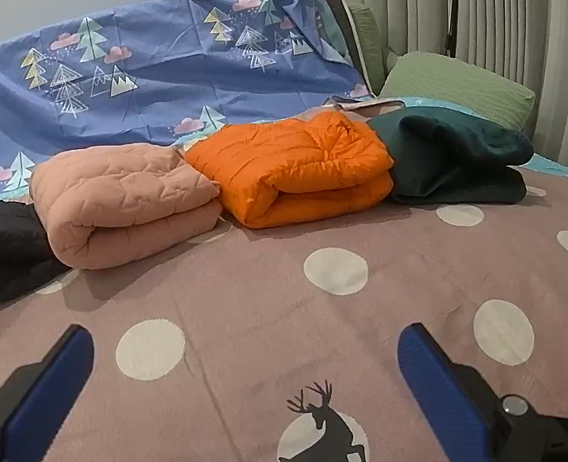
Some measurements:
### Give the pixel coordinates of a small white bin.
small white bin not found

### Locate a bed and estimate the distance from the camera (centimeters).
(243, 295), 37.4 centimeters

### Can you tell me which is farther away, the surface at (550, 197) or the surface at (506, 311)?
surface at (550, 197)

### distance from camera to the green pillow at (456, 86) (centimeters)? Leave out the unit.
96.2

### What's the z-distance of the surface at (309, 98) from the camera (centimeters)? Leave out the unit.
114.7

### Point to a blue sheet, then give the depth in centimeters.
(146, 89), 100.8 centimeters

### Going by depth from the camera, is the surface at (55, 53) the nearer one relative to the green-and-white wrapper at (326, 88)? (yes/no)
no green-and-white wrapper in view

